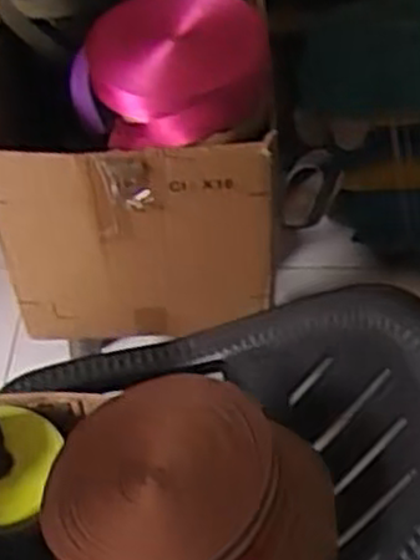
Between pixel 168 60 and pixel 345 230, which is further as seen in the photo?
pixel 345 230

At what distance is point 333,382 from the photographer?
1.093 m

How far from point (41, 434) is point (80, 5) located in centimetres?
53.5

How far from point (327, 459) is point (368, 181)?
0.820 metres

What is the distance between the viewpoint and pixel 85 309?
119.0 centimetres

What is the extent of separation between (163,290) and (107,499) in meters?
0.322

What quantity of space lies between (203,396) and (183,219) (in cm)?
22.6

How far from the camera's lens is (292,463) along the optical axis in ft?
3.397

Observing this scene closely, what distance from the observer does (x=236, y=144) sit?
99.5cm

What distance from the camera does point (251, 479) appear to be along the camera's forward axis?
2.934 feet

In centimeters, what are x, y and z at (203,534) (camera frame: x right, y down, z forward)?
(-0.6, 25.3, 87.3)

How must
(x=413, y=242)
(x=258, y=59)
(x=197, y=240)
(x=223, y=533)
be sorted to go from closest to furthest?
(x=223, y=533) → (x=258, y=59) → (x=197, y=240) → (x=413, y=242)

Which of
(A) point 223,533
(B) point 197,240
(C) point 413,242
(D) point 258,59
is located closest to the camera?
(A) point 223,533

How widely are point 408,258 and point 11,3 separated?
3.141 feet

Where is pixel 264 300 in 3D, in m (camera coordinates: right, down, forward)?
(0.074, 0.028, 1.205)

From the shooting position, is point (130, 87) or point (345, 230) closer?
point (130, 87)

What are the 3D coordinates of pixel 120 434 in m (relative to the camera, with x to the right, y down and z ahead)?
(-0.101, 0.175, 1.001)

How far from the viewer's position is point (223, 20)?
100.3 centimetres

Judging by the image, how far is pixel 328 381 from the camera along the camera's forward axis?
3.597ft

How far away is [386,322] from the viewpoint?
100.9cm

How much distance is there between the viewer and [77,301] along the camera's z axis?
1182 mm

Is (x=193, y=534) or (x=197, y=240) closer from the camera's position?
(x=193, y=534)

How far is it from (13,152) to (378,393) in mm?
491
